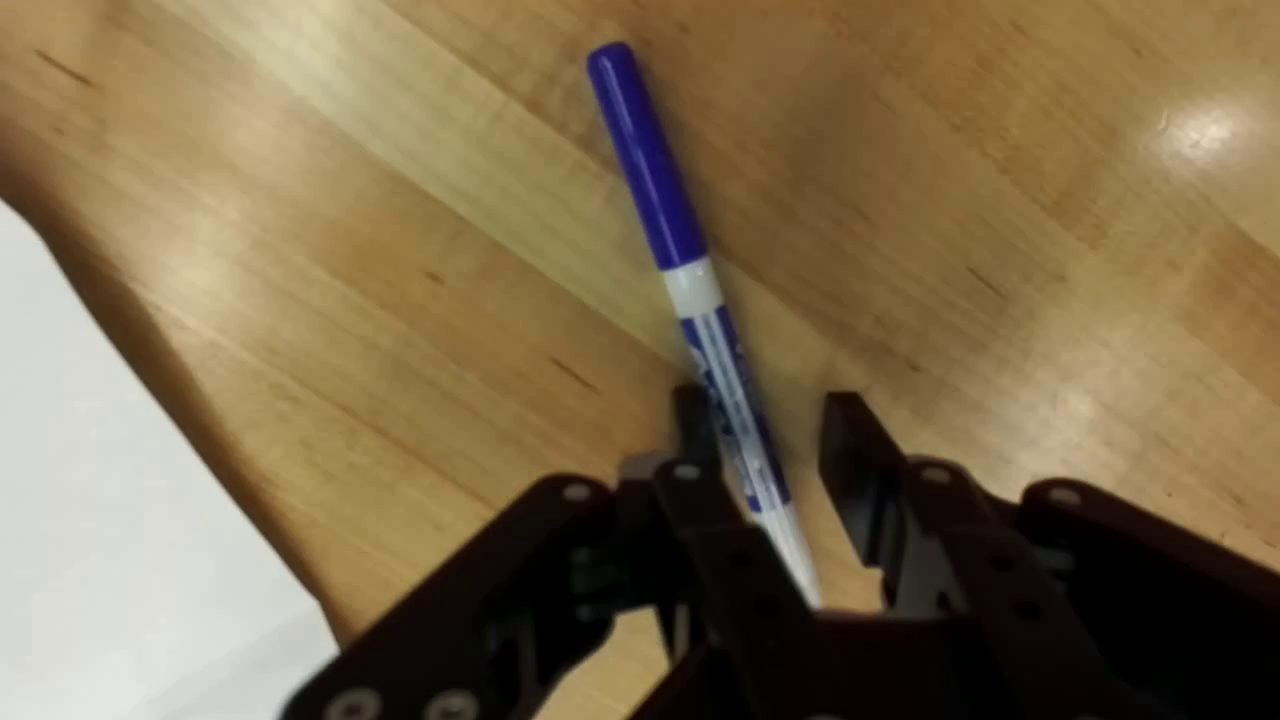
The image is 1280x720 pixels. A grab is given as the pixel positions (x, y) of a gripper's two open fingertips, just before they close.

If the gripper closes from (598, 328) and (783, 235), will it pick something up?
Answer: Yes

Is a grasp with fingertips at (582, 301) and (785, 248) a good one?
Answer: Yes

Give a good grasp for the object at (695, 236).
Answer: [[634, 345], [771, 290]]

